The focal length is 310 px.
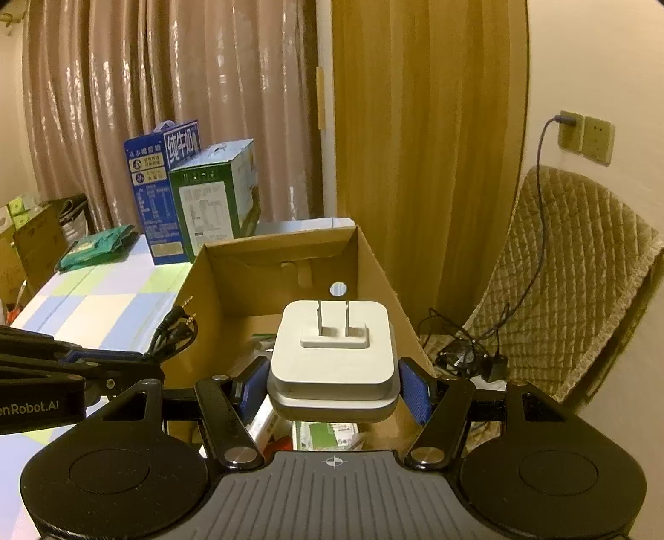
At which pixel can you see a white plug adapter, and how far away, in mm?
[335, 354], 121 mm

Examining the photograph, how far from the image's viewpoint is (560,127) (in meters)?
0.529

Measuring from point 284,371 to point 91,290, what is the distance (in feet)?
2.183

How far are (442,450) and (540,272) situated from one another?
2.272ft

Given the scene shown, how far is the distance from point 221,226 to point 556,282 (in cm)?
68.0

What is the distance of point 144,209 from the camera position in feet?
1.818

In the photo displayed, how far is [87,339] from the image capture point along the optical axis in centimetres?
42.2

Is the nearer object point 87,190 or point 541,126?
point 541,126

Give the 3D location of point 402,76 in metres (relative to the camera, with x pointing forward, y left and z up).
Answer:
(0.607, -0.155, 0.433)

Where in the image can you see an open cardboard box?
(374, 267)

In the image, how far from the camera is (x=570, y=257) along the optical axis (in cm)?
49.7

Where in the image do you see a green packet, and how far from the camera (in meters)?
(98, 245), 0.626 meters

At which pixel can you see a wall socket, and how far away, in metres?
(571, 130), 0.496 metres

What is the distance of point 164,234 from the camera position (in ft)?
1.929

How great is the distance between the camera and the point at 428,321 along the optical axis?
2.964ft

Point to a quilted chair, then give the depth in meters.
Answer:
(569, 282), 0.496 meters

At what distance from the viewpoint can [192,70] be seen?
3.970 feet

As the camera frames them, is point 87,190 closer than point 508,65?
No

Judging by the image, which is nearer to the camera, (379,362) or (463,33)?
(379,362)

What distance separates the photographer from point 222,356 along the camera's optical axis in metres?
0.393

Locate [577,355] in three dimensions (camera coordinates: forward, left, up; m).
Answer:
(0.445, -0.455, -0.150)

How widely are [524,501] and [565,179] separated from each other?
69.0 centimetres
